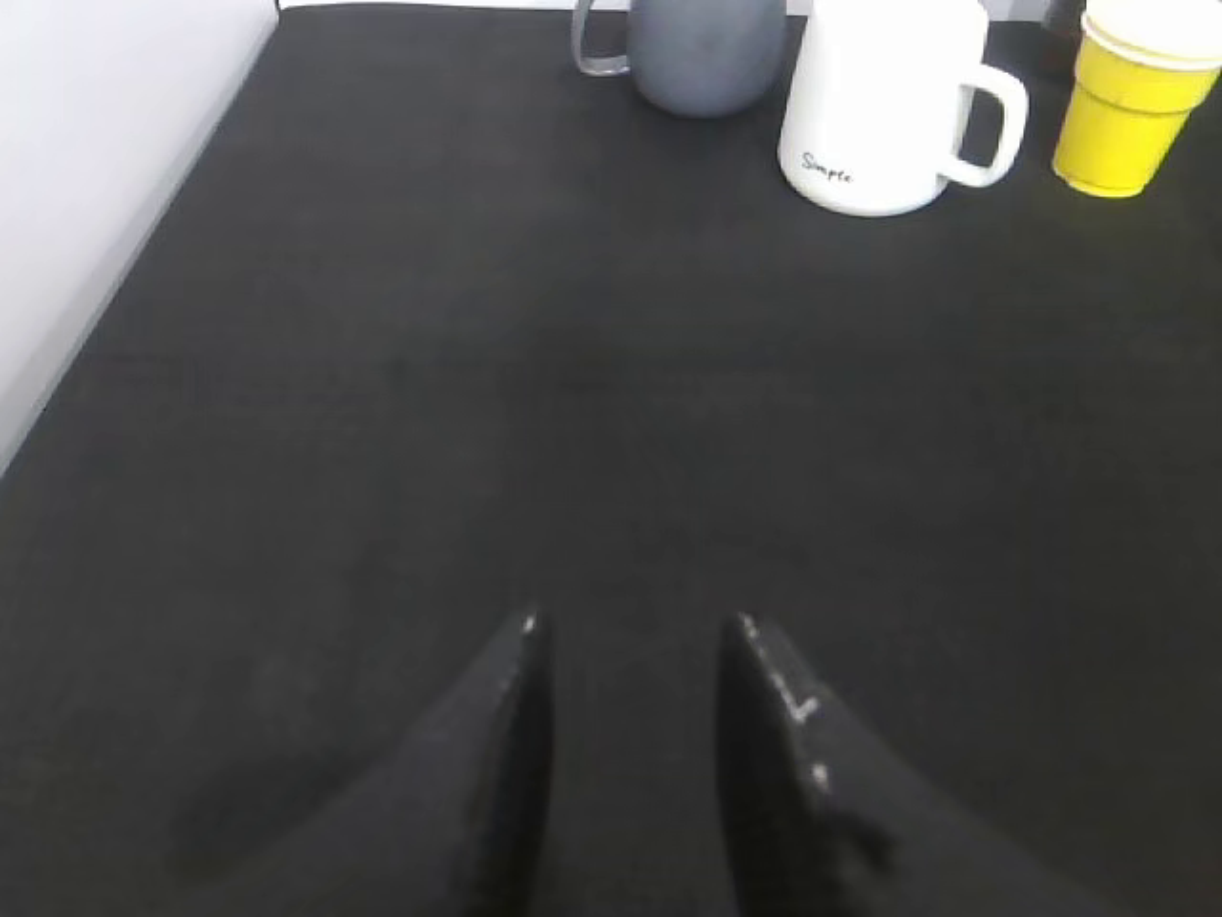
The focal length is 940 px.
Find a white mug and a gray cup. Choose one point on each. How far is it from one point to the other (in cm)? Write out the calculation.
White mug: pixel (888, 75), depth ≈ 40.6 cm
Gray cup: pixel (701, 58), depth ≈ 47.8 cm
Difference in the image plane ≈ 8.2 cm
Depth difference = 47.8 - 40.6 = 7.2 cm
Total distance = √(difference in the image plane² + depth difference²) = √(8.2² + 7.2²) = 10.9 cm
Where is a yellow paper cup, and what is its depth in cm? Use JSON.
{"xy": [1148, 67], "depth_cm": 40.6}
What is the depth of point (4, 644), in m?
0.309
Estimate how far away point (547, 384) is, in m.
0.389
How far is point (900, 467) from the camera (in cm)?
36.2
